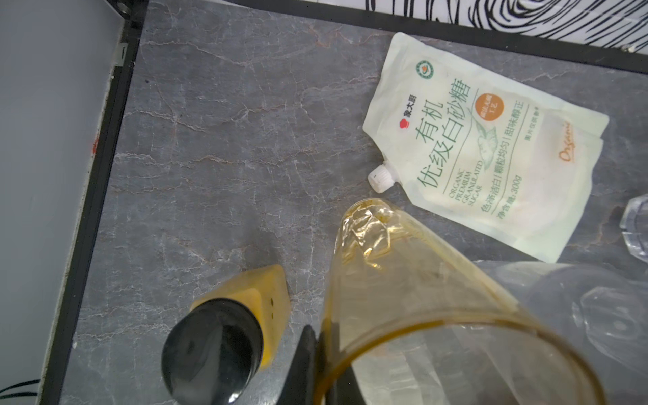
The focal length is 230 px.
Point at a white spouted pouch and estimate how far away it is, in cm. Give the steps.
Pixel: (491, 151)
Edge pixels: (450, 218), (506, 78)
Apparent size = sqrt((506 - 450)^2 + (218 - 78)^2) = 151 px
Real size ≈ 13.5 cm
Depth = focal length * real size / apparent size = 230 * 13.5 / 151 = 20.6 cm
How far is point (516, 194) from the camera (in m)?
0.201
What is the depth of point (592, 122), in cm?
20.6
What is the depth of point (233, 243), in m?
0.211
